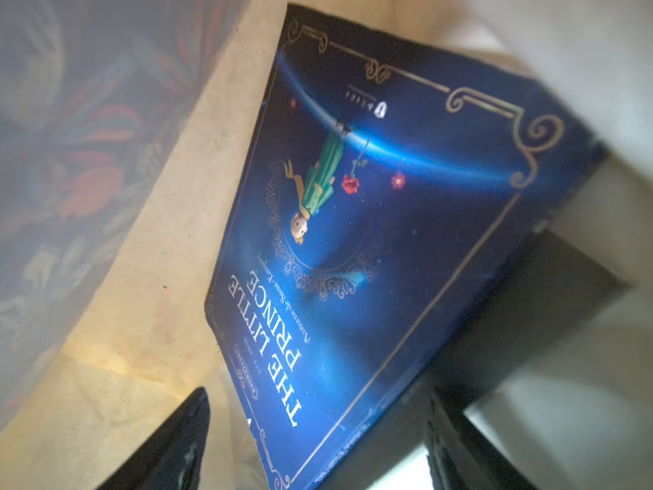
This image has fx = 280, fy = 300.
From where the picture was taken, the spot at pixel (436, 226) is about 80mm away.
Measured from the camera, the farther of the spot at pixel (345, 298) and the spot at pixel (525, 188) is the spot at pixel (345, 298).
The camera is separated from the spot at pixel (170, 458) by 68mm.
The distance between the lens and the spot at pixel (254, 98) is 153mm.
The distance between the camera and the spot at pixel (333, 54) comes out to 112mm.
